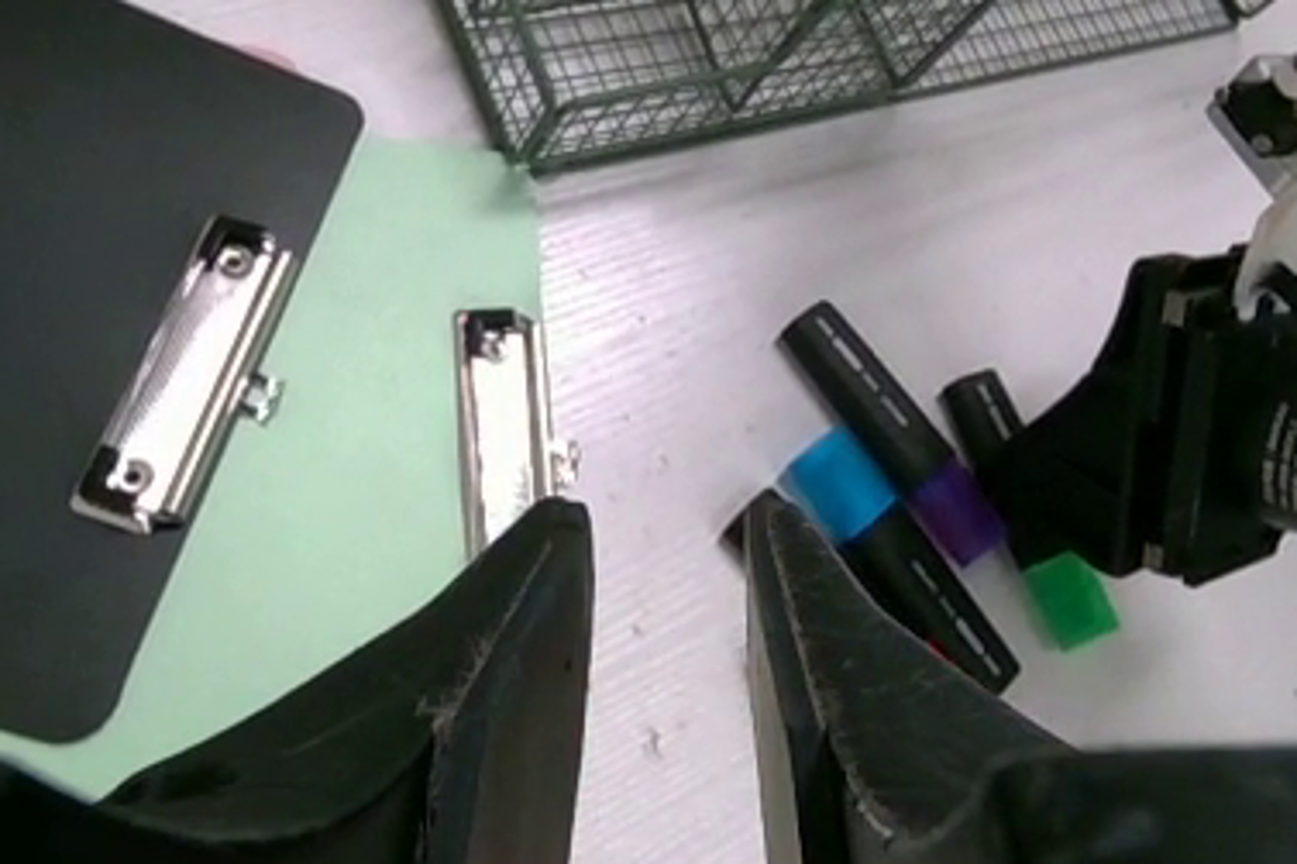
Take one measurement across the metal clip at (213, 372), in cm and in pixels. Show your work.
Actual size ≈ 9.7 cm
Edges: (133, 533), (278, 243)
Size in the image = √((278 - 133)² + (533 - 243)²) = 324 px
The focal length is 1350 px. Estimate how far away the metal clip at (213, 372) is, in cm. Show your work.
Distance from the camera = focal length × actual size / size in the image = 1350 × 9.7 / 324 = 40.4 cm
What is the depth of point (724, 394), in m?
0.47
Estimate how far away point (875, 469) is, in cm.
45.9
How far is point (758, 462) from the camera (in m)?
0.46
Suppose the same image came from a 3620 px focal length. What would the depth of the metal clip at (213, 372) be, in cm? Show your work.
Distance from the camera = focal length × actual size / size in the image = 3620 × 9.7 / 324 = 108.4 cm
